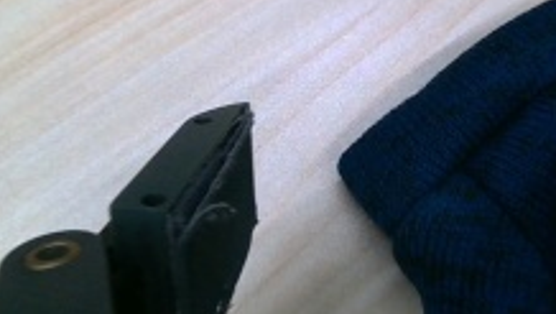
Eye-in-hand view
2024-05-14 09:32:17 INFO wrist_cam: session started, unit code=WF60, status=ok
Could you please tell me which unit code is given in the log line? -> WF60
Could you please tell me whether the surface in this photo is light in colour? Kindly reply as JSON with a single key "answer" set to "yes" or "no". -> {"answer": "yes"}
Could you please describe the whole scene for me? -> A black gripper finger reaches in from the lower left over a pale surface with a wood-grain look. On the right lies a dark blue, ribbed knitted item, which is only partly in view.
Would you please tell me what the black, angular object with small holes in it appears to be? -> A gripper finger
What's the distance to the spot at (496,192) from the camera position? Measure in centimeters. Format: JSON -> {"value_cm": 8.9}
